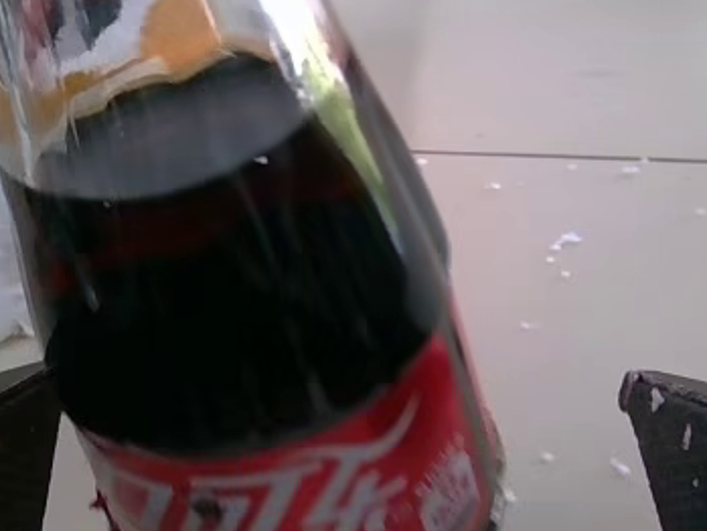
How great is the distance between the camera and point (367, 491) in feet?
0.27

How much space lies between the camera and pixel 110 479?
0.274ft

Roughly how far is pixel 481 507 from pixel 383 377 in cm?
3.1

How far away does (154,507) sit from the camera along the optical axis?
81mm

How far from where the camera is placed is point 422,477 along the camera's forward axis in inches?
3.39

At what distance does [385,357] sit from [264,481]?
0.056ft

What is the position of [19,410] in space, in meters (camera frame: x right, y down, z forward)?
(-0.034, 0.015, 0.076)

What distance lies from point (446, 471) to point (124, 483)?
0.04m

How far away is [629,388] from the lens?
107 millimetres

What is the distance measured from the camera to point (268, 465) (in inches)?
2.98

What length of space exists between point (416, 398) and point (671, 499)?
0.113ft

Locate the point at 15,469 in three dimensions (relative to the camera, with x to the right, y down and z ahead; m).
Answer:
(-0.033, 0.020, 0.074)

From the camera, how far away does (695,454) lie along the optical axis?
92 millimetres

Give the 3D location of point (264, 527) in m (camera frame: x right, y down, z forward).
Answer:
(-0.009, 0.027, 0.079)

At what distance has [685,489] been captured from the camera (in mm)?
92

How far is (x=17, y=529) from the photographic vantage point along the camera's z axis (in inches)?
2.87
